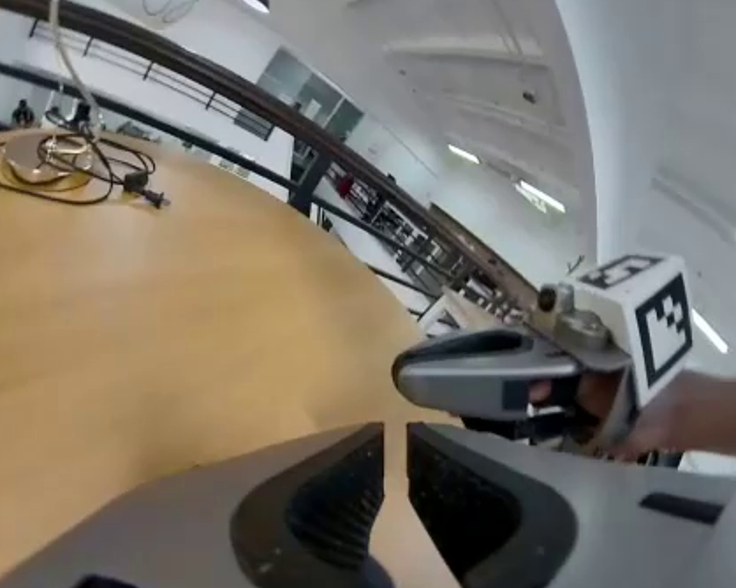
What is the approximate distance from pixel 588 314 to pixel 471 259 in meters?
1.668

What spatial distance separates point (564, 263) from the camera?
4.754 m

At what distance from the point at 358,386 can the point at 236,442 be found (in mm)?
193

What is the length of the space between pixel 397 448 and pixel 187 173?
0.677 metres

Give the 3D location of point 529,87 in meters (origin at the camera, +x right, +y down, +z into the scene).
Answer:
(2.100, -2.789, 2.645)

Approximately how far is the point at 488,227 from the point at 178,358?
6.685 meters

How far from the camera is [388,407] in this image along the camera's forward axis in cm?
37.4

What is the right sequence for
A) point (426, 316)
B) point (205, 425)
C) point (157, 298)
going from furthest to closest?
point (426, 316)
point (157, 298)
point (205, 425)

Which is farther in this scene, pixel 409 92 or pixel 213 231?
pixel 409 92

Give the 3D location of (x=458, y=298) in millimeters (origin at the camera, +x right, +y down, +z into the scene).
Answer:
(494, 24, 1395)

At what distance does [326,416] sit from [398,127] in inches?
257.88

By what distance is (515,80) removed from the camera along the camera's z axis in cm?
273.0

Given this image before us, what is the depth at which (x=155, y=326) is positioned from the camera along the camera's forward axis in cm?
23.2

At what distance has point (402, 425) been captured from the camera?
0.361 m

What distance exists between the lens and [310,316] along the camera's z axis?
42.8 centimetres

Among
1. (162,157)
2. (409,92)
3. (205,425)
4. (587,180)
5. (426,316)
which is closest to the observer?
(205,425)

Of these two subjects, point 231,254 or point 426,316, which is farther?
point 426,316

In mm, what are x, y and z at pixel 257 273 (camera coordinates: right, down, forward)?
(-179, -33, 418)

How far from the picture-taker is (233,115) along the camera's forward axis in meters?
4.423

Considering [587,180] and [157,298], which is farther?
[587,180]

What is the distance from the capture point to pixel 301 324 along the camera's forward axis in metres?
0.396

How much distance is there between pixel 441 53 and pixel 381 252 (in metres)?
3.502

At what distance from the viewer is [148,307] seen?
24.1cm
